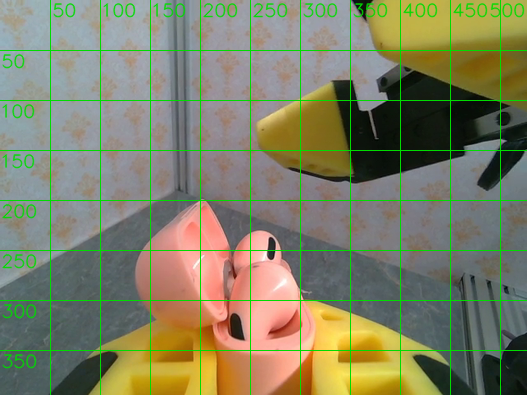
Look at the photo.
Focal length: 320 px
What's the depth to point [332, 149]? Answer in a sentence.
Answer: It's roughly 18.6 cm from the lens.
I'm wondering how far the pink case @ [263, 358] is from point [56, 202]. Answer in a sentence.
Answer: They're about 67.6 cm apart.
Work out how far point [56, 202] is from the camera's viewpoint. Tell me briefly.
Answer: 61.2 cm, roughly.
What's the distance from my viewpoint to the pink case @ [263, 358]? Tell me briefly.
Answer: Roughly 5.7 cm.
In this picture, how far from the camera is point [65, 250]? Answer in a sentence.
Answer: That's 65.3 cm.
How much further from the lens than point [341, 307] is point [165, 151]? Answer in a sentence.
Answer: My estimate is 28.1 cm.
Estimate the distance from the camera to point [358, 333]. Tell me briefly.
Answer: About 6.8 cm from the camera.
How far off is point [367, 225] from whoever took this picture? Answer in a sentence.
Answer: The depth is 72.9 cm.
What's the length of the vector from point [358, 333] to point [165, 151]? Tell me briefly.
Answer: roughly 83.1 cm
